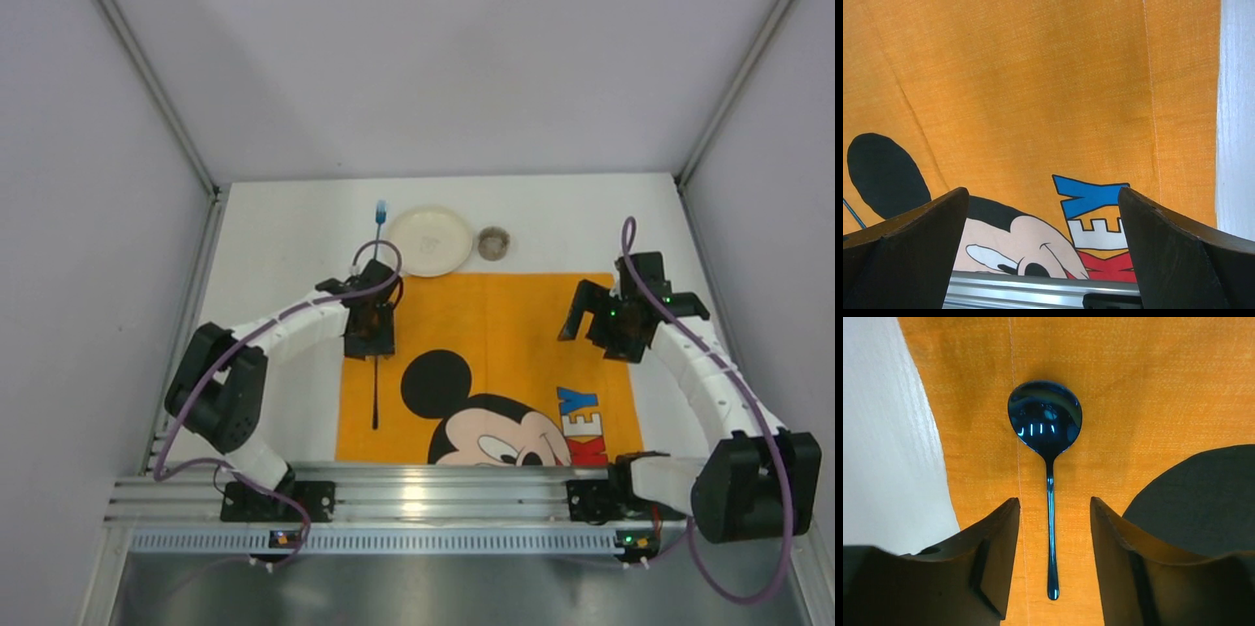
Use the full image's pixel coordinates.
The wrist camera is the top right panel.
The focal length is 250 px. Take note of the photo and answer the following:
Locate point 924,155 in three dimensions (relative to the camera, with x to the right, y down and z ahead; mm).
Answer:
(-144, -2, 292)

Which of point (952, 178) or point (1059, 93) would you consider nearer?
point (1059, 93)

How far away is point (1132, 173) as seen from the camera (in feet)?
0.752

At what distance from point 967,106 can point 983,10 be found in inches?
3.41

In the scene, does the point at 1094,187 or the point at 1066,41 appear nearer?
the point at 1066,41

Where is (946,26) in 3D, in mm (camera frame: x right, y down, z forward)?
(-89, -113, 217)

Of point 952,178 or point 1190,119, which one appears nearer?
point 1190,119

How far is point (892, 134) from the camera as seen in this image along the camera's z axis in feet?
0.959

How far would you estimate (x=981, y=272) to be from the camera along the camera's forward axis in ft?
1.217

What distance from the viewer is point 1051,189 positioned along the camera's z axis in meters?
0.264

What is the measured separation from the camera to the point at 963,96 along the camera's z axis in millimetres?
244

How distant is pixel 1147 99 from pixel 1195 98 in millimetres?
34

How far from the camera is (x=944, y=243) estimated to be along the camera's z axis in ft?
0.374

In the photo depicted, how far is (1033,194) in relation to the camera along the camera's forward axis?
0.897 ft

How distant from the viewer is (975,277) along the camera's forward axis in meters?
0.382

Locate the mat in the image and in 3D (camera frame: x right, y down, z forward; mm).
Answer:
(1036,83), at (-11, -63, 218)

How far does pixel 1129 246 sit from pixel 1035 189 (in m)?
0.151

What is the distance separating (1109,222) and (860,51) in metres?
0.309
